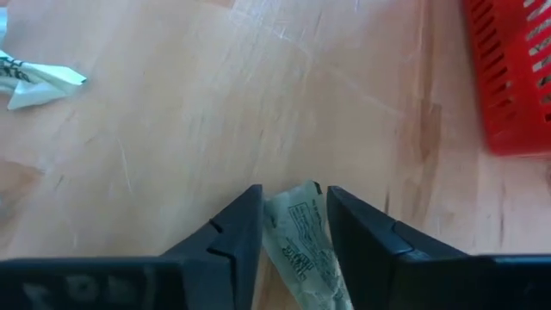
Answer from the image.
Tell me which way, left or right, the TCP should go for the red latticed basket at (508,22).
Right.
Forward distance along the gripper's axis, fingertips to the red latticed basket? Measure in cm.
Approximately 2.9 centimetres.
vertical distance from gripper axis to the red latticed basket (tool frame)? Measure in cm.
Up by 6.6 centimetres.
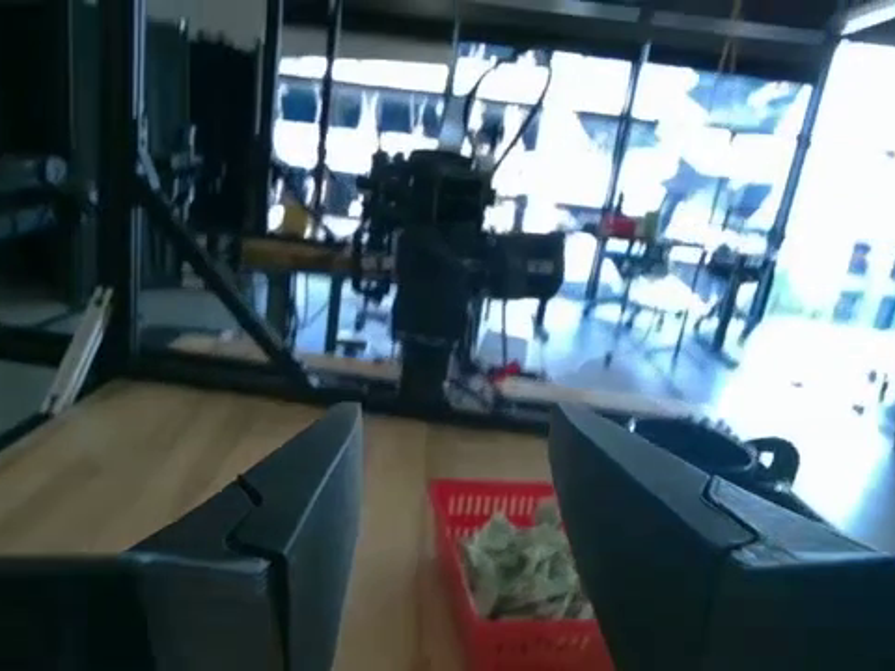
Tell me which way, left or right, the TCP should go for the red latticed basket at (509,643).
Right.
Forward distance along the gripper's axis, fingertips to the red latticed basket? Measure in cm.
Approximately 15.5 centimetres.
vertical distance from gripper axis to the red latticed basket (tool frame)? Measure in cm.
Down by 22.1 centimetres.
